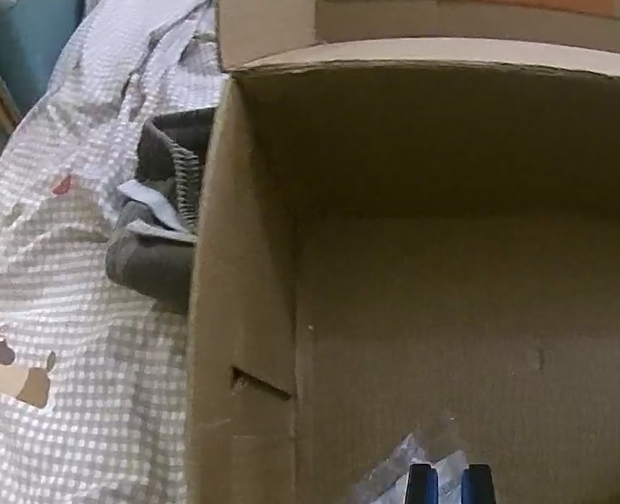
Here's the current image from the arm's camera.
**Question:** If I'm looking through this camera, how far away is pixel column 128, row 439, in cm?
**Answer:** 23.1

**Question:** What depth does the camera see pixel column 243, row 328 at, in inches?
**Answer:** 6.0

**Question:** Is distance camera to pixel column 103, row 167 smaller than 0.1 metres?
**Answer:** no

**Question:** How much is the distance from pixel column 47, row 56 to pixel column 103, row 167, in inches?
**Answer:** 8.5

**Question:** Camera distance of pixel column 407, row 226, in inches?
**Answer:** 8.9

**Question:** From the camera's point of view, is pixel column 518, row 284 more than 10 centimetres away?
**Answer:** yes

